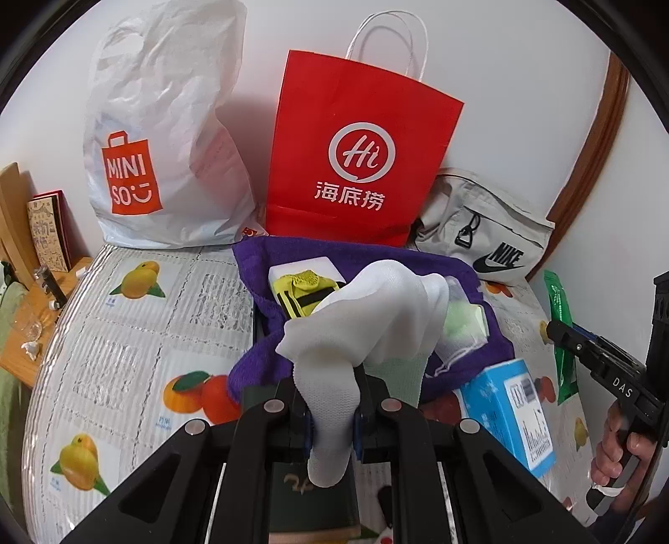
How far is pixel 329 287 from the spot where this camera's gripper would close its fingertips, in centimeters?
15.0

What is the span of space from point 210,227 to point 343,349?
0.283m

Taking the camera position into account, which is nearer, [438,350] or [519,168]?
[438,350]

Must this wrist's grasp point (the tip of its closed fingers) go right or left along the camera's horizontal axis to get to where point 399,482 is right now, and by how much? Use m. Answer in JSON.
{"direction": "right", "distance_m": 0.017}

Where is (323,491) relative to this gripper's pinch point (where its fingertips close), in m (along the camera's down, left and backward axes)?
(0.098, 0.004, -0.002)

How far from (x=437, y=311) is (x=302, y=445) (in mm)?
107

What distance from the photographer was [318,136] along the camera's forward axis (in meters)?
0.275

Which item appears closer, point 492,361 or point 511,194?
point 492,361

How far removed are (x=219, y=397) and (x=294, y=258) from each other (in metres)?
0.194

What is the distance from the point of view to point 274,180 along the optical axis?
322 millimetres

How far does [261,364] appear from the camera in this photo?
213mm

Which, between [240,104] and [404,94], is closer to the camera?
[404,94]

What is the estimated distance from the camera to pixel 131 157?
7.00 inches

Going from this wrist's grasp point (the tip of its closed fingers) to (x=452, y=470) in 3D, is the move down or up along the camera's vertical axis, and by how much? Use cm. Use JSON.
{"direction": "down", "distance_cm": 2.0}

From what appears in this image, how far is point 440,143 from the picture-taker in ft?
0.917

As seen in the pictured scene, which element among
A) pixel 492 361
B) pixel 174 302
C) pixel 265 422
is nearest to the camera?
pixel 265 422

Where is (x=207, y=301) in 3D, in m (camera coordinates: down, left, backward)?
(0.013, 0.145, -0.278)

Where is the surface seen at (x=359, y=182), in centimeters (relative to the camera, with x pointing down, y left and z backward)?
(-14.5, -3.9, -32.3)

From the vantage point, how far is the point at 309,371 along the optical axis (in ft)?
0.266

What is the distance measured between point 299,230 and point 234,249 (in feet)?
0.373

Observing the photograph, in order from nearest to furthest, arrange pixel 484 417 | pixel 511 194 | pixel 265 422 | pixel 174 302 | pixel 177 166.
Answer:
pixel 265 422 < pixel 177 166 < pixel 484 417 < pixel 174 302 < pixel 511 194

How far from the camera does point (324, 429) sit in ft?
0.257

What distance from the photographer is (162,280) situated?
0.912 ft

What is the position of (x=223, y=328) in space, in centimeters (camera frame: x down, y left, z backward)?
(4.1, 11.6, -26.1)

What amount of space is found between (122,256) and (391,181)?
400 mm

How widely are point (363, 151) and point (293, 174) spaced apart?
0.097 meters

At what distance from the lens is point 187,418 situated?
0.189m
